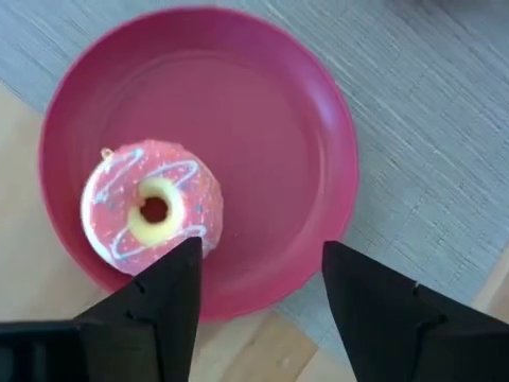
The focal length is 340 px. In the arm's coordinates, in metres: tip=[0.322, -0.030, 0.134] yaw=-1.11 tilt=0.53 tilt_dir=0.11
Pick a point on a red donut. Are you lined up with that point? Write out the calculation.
Red donut: pixel (152, 170)
Going straight down, the gripper lands at: (214, 251)
Offset right in the picture ≈ -0.041 m
Offset up in the picture ≈ 0.041 m
Picture right, in the arm's axes = (cos(yaw), sin(yaw)) = (cos(-1.11), sin(-1.11)) = (0.445, -0.896)
Picture up, in the arm's axes = (-sin(yaw), cos(yaw)) = (0.896, 0.445)
Move = offset right · picture right + offset up · picture up = -0.041 · (0.445, -0.896) + 0.041 · (0.896, 0.445) = (0.018, 0.055) m
New position = tip + move = (0.322, -0.030) + (0.018, 0.055) = (0.340, 0.025) m
Distance to move = √(0.018² + 0.055²) = 0.058 m
Lined up (within 0.02 m)? 0.058 ≥ 0.02, so no
